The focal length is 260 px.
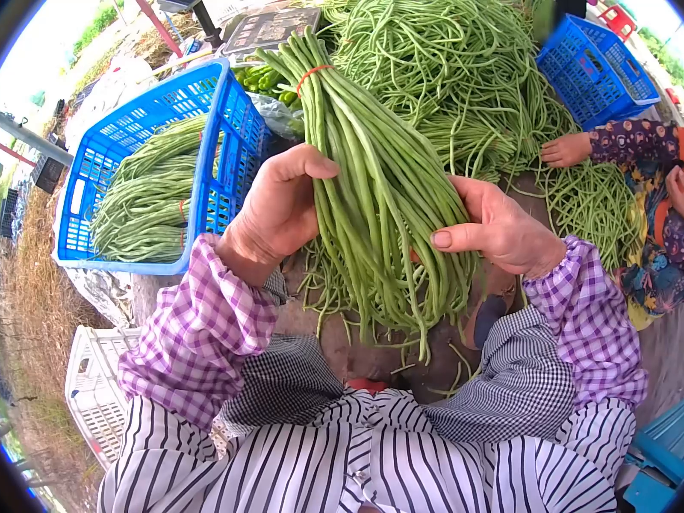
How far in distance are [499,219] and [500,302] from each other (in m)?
0.399

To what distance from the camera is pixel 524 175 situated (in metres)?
0.627

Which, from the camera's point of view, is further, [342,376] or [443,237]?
[342,376]

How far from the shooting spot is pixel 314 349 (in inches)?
15.06

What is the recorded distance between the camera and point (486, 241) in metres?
0.179

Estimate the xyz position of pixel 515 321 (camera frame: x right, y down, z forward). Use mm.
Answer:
(262, 100, 326)

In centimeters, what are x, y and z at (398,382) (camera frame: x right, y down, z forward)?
(13.9, 31.9, 59.8)

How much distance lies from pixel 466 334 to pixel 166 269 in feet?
2.038

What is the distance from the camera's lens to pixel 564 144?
0.441m

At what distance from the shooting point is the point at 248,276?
0.214 meters

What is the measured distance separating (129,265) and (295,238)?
35.3 cm

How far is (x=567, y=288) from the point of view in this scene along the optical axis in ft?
0.512

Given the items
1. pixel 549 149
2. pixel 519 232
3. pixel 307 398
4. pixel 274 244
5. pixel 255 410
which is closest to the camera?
pixel 519 232

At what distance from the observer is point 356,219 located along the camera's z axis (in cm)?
21.6

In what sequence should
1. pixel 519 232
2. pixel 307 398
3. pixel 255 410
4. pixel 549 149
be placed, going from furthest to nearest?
pixel 549 149
pixel 307 398
pixel 255 410
pixel 519 232

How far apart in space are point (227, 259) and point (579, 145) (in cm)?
79.4

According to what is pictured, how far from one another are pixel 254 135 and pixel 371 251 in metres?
0.482

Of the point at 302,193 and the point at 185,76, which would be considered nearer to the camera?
the point at 302,193

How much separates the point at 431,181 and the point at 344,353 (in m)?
0.525

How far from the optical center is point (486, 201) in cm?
19.2

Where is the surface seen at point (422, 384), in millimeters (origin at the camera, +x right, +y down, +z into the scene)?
(200, 325, 585)

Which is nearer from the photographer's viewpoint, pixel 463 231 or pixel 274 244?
pixel 463 231

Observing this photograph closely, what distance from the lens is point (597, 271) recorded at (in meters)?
0.143
